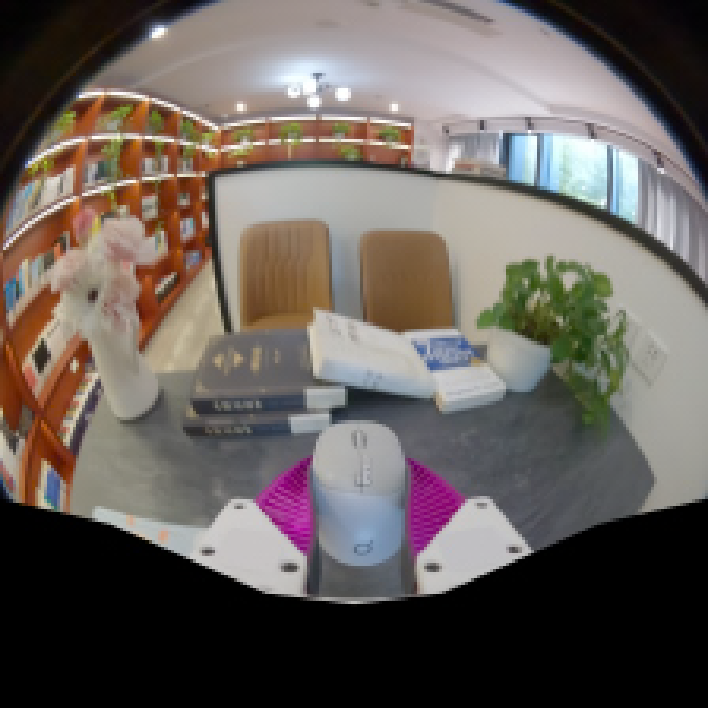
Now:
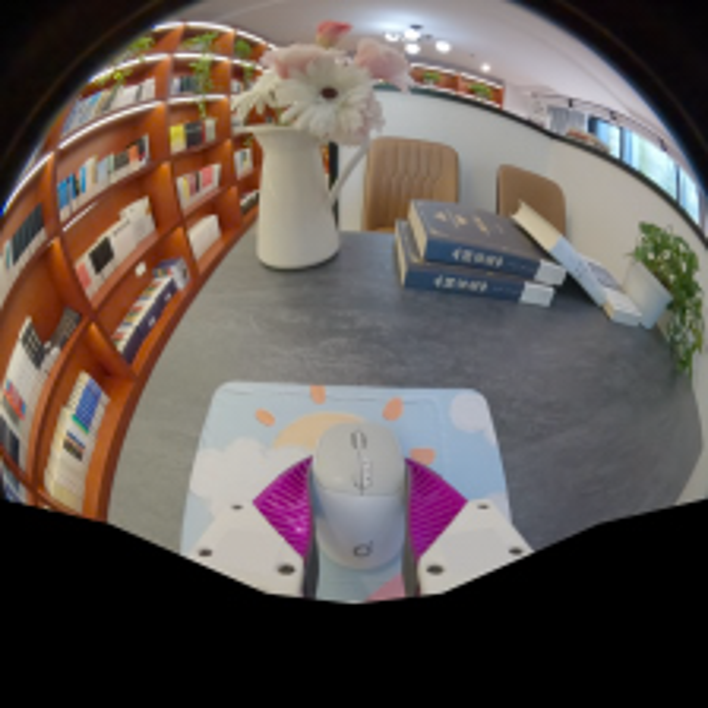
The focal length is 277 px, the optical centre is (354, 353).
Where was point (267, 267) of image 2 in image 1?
[115, 418]
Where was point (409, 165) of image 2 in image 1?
[279, 251]
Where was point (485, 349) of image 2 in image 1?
[232, 493]
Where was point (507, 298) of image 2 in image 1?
[277, 433]
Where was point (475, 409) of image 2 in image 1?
hidden
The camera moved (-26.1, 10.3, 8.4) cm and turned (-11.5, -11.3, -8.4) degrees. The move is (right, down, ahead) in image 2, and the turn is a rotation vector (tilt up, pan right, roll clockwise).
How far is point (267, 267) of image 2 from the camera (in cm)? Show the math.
Match in image 1: (115, 418)
Lens distortion: too large to triangulate
Depth ~ 38.2 cm
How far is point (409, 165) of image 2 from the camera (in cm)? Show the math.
Match in image 1: (279, 251)
Lens distortion: too large to triangulate
Depth ~ 96.2 cm
